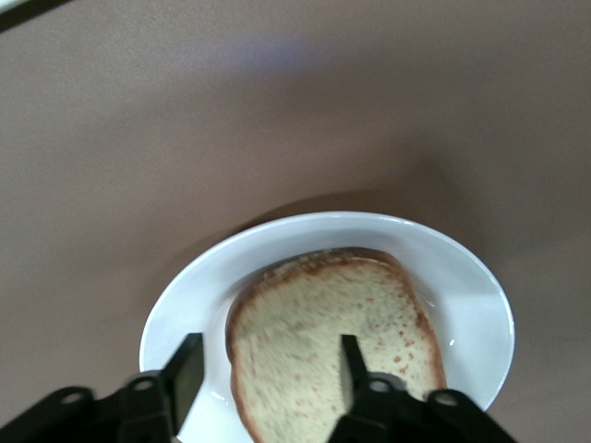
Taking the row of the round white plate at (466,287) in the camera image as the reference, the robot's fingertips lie below it.
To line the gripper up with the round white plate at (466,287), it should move 103 millimetres to the right and 21 millimetres up.
